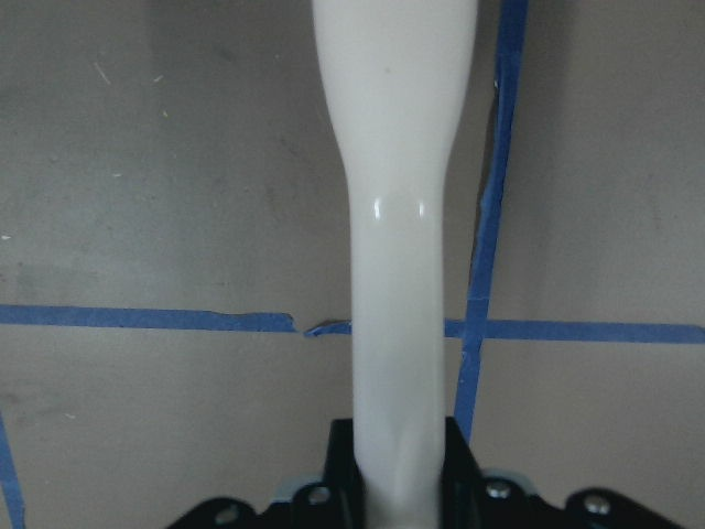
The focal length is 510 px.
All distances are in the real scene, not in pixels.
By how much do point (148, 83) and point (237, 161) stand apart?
4.4 centimetres

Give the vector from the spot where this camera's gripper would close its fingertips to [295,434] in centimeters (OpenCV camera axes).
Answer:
(-4.2, 2.7, 9.8)

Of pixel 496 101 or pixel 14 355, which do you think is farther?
pixel 14 355

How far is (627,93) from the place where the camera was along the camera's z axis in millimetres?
197

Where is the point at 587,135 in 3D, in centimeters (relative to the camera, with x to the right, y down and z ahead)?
(9.3, -5.2, 20.3)

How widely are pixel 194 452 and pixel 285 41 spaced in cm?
20.2

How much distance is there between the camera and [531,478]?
0.266 meters

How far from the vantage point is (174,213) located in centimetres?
21.7

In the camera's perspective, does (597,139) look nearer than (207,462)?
Yes

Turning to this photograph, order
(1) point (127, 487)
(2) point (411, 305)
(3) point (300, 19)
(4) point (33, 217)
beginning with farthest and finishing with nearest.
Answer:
(1) point (127, 487)
(4) point (33, 217)
(3) point (300, 19)
(2) point (411, 305)

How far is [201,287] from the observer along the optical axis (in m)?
0.229

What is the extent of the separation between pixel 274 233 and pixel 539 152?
11.4 centimetres

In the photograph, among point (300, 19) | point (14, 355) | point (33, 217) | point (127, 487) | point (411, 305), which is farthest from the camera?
point (127, 487)

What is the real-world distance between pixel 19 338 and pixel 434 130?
225 millimetres

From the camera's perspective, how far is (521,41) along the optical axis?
0.625ft

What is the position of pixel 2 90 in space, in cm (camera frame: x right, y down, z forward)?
(-13.8, -6.9, 20.0)

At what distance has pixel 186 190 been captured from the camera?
0.700 ft

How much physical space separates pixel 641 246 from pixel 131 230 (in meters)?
0.219

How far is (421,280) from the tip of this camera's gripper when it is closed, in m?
0.069

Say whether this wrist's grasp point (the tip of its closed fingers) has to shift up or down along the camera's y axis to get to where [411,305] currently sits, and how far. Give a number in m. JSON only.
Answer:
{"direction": "up", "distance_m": 0.049}

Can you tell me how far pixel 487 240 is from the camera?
21.9cm

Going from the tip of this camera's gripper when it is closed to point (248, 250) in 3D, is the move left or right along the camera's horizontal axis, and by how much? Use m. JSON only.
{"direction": "left", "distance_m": 0.058}

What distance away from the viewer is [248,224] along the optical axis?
21.8 cm

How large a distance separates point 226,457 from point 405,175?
0.205 m

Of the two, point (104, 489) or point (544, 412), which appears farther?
point (104, 489)

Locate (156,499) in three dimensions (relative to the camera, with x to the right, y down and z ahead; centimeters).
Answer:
(-10.6, 12.6, 27.5)

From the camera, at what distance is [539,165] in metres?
0.207
